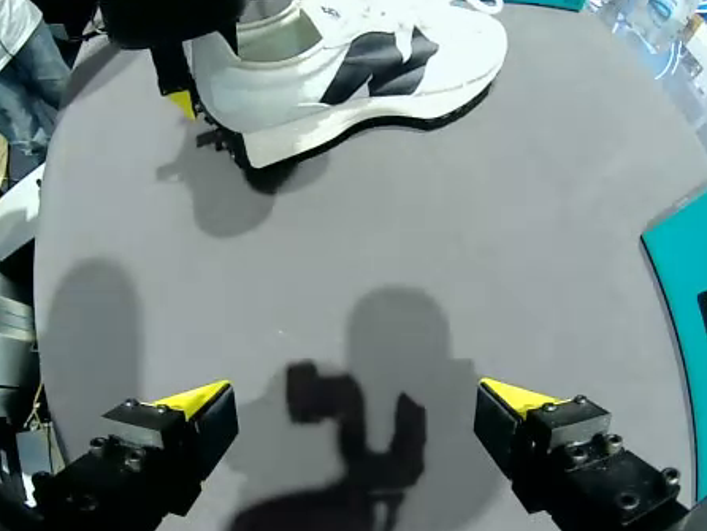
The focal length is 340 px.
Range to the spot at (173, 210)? It's about 25.5 cm away.
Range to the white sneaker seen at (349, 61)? It's about 20.7 cm away.
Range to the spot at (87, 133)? It's about 28.6 cm away.
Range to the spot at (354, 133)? It's about 27.9 cm away.
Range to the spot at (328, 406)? It's about 21.3 cm away.
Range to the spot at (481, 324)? It's about 23.1 cm away.
